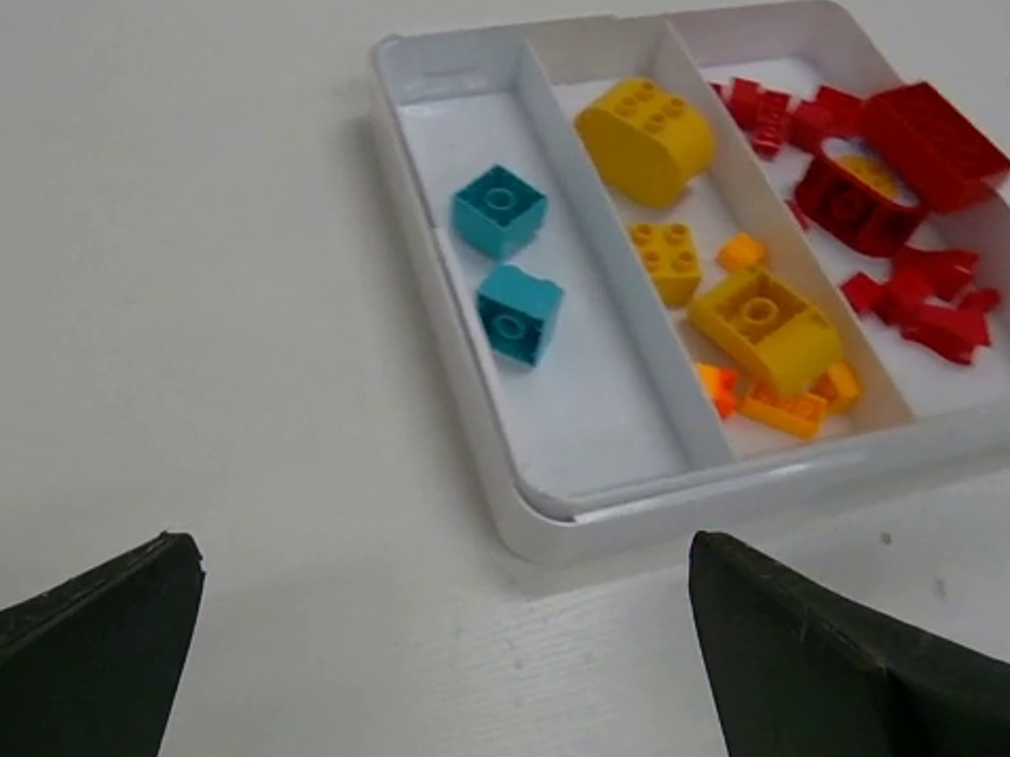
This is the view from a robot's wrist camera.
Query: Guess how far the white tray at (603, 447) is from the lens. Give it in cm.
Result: The z-distance from the camera to the white tray at (603, 447) is 33.7 centimeters.
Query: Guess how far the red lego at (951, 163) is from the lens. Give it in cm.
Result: The z-distance from the camera to the red lego at (951, 163) is 36.4 centimeters.
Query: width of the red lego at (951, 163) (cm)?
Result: Width-wise, the red lego at (951, 163) comes in at 3.8 centimeters.
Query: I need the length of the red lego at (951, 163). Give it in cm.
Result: Taking its longest dimension, the red lego at (951, 163) measures about 6.8 centimeters.
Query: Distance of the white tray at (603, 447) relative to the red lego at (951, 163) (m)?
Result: The red lego at (951, 163) and the white tray at (603, 447) are 0.206 meters apart.
